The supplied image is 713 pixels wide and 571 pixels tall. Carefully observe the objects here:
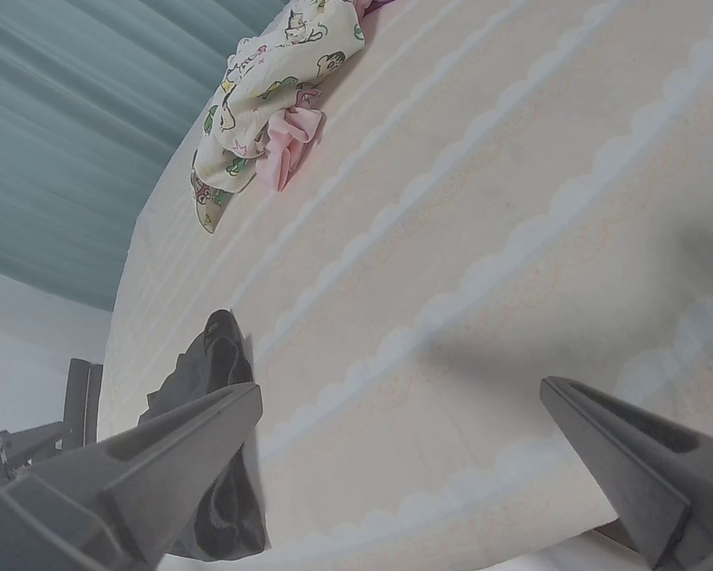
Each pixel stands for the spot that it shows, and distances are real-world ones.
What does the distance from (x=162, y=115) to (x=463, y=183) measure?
1788mm

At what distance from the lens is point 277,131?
26.8 cm

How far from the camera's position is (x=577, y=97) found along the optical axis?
11.7cm

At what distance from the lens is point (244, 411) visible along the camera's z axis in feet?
0.307

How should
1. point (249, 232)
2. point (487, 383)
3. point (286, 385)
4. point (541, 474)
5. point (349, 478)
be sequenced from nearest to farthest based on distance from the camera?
point (541, 474), point (487, 383), point (349, 478), point (286, 385), point (249, 232)

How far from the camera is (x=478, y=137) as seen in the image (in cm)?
15.7

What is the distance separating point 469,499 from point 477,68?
253mm

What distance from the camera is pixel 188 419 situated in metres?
0.073

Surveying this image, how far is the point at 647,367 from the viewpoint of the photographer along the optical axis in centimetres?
8.1

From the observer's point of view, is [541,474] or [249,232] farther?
[249,232]

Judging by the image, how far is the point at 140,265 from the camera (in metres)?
0.835

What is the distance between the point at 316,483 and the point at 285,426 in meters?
0.047

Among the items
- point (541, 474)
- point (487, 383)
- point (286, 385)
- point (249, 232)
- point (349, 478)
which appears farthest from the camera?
point (249, 232)

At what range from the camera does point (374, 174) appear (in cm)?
21.3

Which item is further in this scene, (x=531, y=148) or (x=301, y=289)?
(x=301, y=289)

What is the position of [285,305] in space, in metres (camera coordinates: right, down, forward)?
(-0.057, 0.016, 0.246)

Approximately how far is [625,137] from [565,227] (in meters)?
0.055

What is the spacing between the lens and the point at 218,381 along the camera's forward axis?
0.831 feet

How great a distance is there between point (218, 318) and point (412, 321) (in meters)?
0.211

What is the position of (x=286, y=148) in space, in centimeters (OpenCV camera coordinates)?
(-7.2, -13.3, 28.1)

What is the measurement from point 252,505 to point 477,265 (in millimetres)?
234

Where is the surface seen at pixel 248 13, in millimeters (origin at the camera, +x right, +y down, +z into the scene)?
(-555, -1237, 1061)
